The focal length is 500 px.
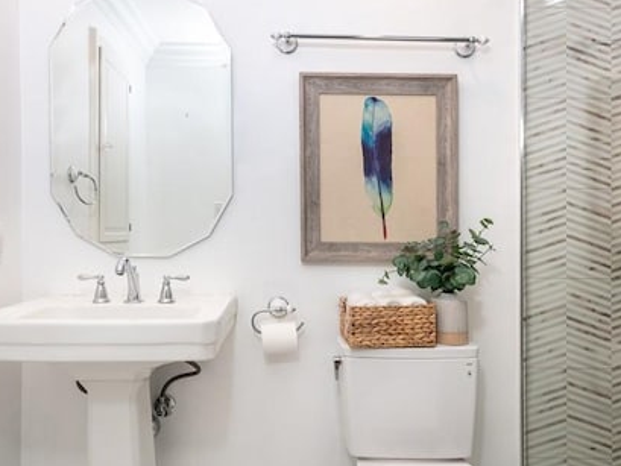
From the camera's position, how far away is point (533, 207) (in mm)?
1573

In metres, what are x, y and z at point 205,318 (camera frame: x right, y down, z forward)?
(-0.25, 0.20, 1.19)

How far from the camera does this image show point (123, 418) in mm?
1272

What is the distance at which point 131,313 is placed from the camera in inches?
54.1

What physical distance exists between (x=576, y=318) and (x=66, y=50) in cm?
173

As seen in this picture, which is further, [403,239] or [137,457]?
[403,239]

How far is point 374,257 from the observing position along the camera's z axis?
5.13ft

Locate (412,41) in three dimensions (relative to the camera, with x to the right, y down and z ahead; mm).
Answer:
(315, -597, 1576)

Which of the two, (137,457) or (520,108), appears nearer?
(137,457)

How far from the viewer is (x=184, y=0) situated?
1.55 metres

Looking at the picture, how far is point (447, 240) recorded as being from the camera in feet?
4.86

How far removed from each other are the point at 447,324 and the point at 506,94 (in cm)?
75

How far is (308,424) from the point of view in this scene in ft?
5.15

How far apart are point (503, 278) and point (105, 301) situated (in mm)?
1224

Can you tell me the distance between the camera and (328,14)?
159cm

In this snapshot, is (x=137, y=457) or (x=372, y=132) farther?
(x=372, y=132)

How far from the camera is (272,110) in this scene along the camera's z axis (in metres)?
1.57

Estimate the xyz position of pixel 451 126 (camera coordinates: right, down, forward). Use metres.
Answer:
(0.44, -0.33, 1.57)

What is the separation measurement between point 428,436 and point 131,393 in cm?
81

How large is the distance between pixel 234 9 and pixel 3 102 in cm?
76

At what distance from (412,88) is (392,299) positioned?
665 millimetres
